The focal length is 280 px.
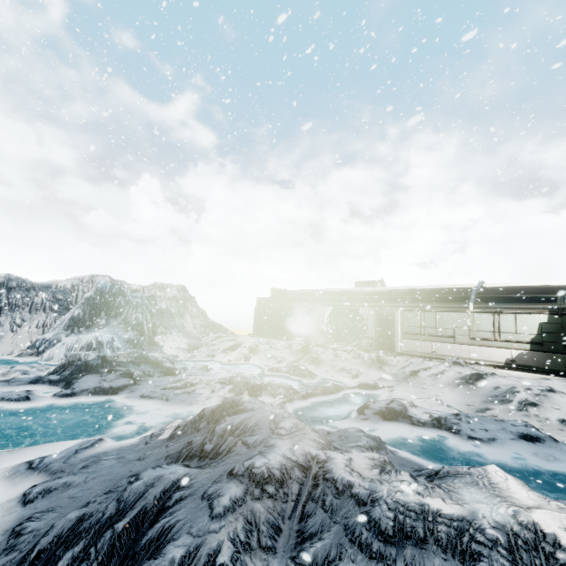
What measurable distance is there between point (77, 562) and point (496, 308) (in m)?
18.1

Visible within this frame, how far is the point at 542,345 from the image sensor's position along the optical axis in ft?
43.4

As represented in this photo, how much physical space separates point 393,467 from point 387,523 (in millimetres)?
1746

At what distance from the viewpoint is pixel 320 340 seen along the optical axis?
71.3 ft

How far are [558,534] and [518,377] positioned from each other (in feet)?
43.9

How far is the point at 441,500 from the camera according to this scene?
9.15ft

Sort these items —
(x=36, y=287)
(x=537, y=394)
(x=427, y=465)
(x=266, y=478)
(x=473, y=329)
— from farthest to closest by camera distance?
(x=36, y=287)
(x=473, y=329)
(x=537, y=394)
(x=427, y=465)
(x=266, y=478)

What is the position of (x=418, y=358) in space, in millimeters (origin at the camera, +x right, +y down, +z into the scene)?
(8065, 4492, 16812)

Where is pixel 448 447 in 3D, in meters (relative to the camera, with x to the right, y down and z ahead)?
(4.46, 4.41, 7.61)

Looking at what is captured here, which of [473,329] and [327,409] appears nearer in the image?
[327,409]

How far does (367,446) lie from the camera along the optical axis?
6.00 meters

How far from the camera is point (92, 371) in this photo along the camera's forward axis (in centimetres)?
1164

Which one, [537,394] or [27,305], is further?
[27,305]

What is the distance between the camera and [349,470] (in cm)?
344

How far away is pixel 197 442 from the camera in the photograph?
458 centimetres

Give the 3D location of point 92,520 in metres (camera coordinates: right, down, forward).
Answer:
(-2.13, 2.65, 3.16)

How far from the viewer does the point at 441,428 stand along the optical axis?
8328mm

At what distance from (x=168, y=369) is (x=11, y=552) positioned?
34.1 feet

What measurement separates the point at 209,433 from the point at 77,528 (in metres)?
1.82

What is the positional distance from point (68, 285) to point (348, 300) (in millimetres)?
24858

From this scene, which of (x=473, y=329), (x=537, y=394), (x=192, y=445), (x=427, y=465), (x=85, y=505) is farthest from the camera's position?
(x=473, y=329)

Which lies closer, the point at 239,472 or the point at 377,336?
the point at 239,472

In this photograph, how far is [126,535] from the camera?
2957 mm
